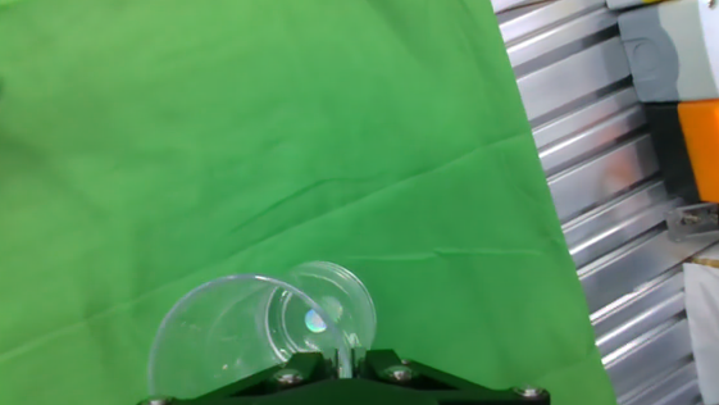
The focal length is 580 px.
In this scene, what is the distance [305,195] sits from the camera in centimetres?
37.1

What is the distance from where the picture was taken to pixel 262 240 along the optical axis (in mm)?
366

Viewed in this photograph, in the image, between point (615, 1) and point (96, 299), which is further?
point (615, 1)

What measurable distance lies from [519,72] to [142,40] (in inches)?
9.80

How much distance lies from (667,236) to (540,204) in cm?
12.5

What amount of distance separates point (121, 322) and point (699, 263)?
1.410ft

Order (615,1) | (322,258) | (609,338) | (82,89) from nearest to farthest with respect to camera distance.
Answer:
(82,89)
(322,258)
(615,1)
(609,338)

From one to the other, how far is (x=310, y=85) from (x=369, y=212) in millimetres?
91

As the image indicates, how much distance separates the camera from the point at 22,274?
12.91 inches

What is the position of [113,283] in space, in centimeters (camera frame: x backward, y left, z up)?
(-34.3, 14.6, -4.8)

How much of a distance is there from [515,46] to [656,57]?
0.099 m

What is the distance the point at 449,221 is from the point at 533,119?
0.096m

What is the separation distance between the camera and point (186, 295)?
333 millimetres

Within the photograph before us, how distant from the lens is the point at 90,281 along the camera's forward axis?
339mm

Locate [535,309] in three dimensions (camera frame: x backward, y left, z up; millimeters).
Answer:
(-429, -129, -79)

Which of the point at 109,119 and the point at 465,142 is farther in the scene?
the point at 465,142

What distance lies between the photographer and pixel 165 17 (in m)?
0.334

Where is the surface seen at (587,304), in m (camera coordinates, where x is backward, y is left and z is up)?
(-0.450, -0.176, -0.079)

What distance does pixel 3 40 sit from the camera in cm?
31.1

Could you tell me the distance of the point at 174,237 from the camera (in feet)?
1.149

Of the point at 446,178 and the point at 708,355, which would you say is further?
the point at 708,355

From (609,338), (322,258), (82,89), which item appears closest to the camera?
(82,89)

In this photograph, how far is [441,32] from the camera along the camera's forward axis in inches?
15.09
